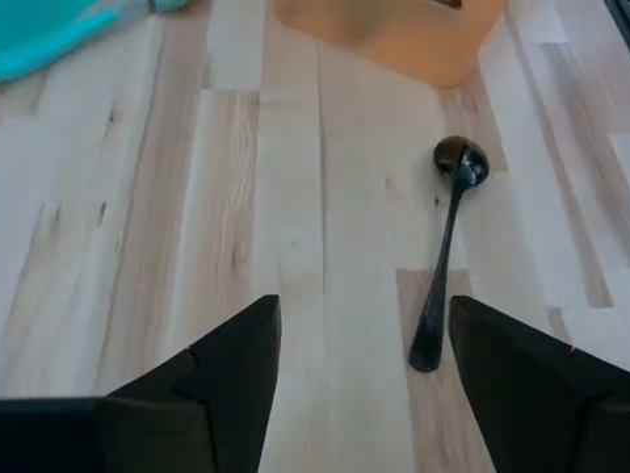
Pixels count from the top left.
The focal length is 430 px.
**Question:** Right or left: which way to slide the gripper toward the teal-and-white handle at (x=9, y=65)?
**Answer:** left

**Question:** What is the depth value of the teal-and-white handle at (x=9, y=65)? Measure in cm. Digits only.
**Answer:** 29.8

**Question:** What is the up/down distance the TCP must travel in the tool frame to align with the teal-and-white handle at (x=9, y=65)? Measure in cm.
**Answer:** up 7.0

